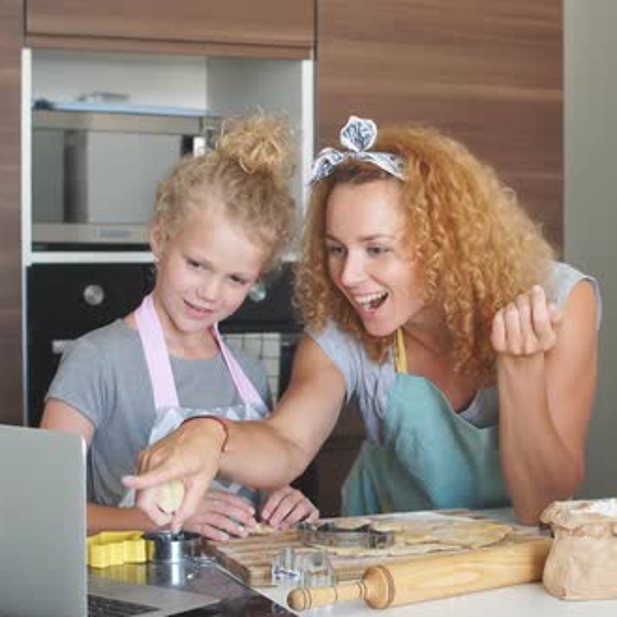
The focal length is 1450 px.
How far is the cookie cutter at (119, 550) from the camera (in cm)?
165.3
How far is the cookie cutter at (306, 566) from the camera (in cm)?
155.2
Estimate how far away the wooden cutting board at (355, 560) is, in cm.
164.1
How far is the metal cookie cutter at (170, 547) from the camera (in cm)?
167.6
